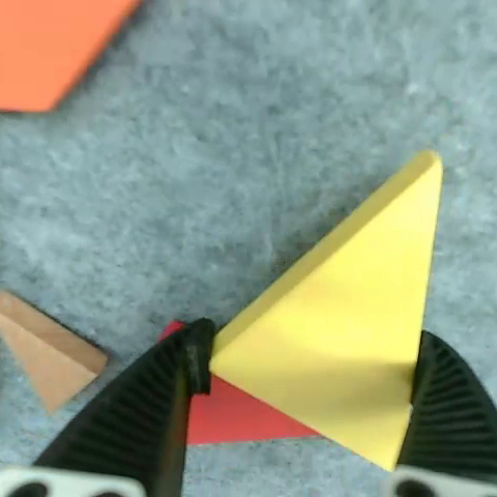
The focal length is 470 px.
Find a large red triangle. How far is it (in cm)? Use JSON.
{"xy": [233, 417], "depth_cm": 14.3}
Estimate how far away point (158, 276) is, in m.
0.12
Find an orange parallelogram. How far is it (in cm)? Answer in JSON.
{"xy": [16, 47], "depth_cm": 8.3}
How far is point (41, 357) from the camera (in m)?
0.13
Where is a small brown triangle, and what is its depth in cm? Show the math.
Pixel: (47, 357)
Edge pixels: (2, 291), (82, 389)
Apparent size = √((82 − 2)² + (389 − 291)²) = 127 px
Actual size ≈ 3.6 cm
Depth = focal length × actual size ÷ apparent size = 470 × 3.6 ÷ 127 = 13.3 cm
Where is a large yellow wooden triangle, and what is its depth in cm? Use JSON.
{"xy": [356, 291], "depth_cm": 10.0}
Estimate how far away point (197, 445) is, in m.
0.17
